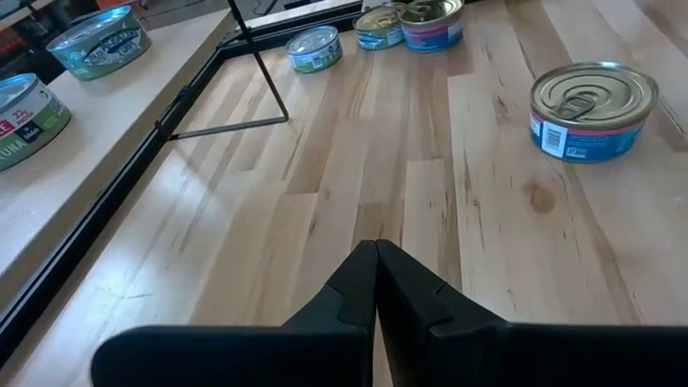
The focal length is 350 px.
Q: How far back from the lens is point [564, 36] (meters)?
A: 0.411 m
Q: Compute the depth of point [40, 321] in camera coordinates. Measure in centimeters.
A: 34.2 cm
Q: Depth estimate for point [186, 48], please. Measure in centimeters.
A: 31.5 cm
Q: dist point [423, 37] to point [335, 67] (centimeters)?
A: 13.4 cm
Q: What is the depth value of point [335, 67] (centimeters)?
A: 52.3 cm
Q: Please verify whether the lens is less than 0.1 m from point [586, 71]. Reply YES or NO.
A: NO
